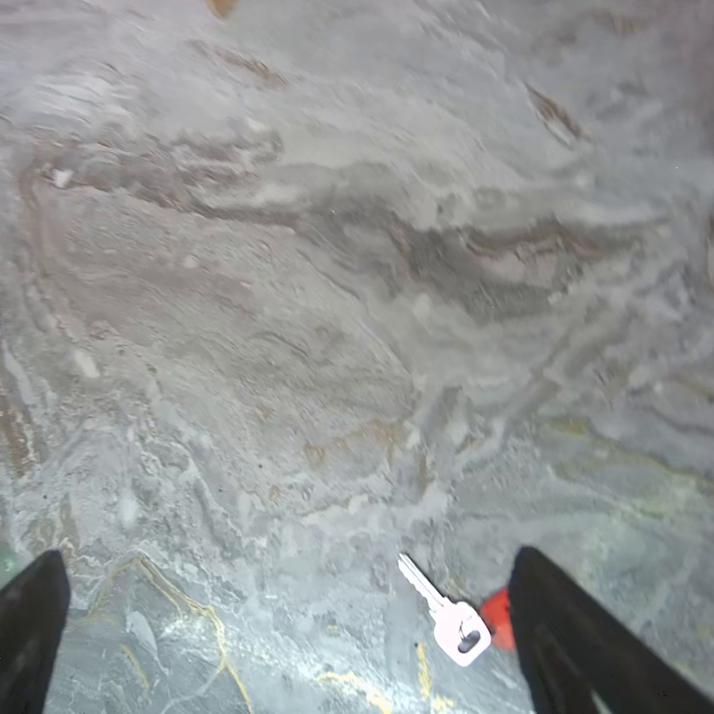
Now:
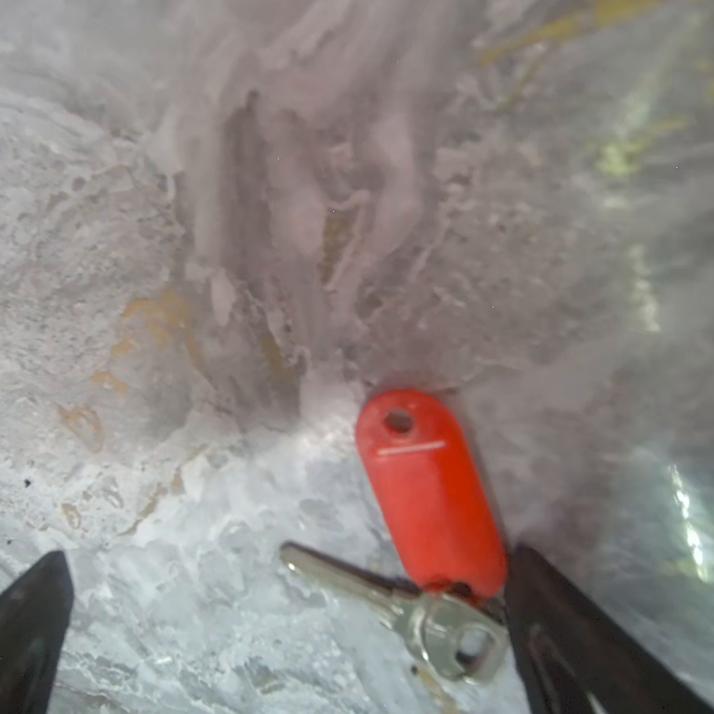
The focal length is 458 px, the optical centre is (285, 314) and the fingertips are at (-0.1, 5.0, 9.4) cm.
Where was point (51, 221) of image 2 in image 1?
[358, 375]
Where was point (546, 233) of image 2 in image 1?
[534, 478]
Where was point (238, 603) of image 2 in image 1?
[340, 576]
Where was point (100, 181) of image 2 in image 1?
[388, 375]
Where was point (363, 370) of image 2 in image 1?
[455, 492]
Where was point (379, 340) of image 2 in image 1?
[466, 484]
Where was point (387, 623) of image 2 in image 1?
[420, 613]
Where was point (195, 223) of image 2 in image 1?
[417, 409]
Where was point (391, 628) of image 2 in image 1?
[420, 616]
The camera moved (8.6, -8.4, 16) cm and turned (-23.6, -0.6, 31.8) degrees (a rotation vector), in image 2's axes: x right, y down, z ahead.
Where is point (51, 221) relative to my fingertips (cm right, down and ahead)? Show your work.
Same point in image 1: (358, 375)
Lens distortion: small
Corrected for the turn = (358, 375) rotated by (23.6, 0.6, -31.8) degrees = (335, 140)
Parallax in x = 335 − 51 = 284 px
Pixels from centre = 335 − 285 = 50 px
Depth = (focal length × move right − pixels from centre × move ahead) / parallax = (458 × 8.6 − 50 × 16) / 284 = (3938.8 − 800) / 284 = 3138.8 / 284 = 11.1 cm
Right of the camera ≈ -5.7 cm
Down from the camera ≈ -2.1 cm
From the fingertips = (right, down, depth) − fingertips = (-5.7, -2.1, 11.1) − (-0.1, 5.0, 9.4) = (-5.6, -7.1, 1.7) cm
Between the fingers? no
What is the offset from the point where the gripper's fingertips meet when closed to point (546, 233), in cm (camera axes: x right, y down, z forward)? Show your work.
Same point in image 1: (534, 478)
Lens distortion: small, but non-square pixels can throw off triangulation
Depth by eye ≈ 7.6 cm
Right of the camera = (x − centre x) × depth / focal length = (546 − 285) × 7.6 / 458 = 4.3 cm
Down from the camera = (y − centre y) × depth / focal length = (233 − 314) × 7.6 / 458 = -1.3 cm
From the fingertips = (right, down, depth) − fingertips = (4.3, -1.3, 7.6) − (-0.1, 5.0, 9.4) = (4.4, -6.3, -1.8) cm
Between the fingers? no
